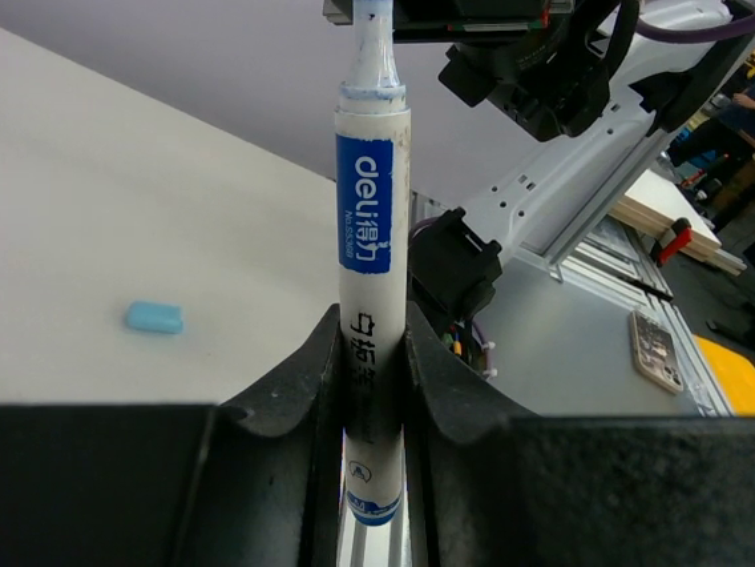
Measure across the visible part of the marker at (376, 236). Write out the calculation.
Real size: about 1.4 cm
Endpoints: (339, 236), (407, 236)
Size in pixels = 407 - 339 = 68 px
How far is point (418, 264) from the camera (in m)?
0.49
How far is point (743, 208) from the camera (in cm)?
384.1
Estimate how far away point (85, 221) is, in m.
0.49
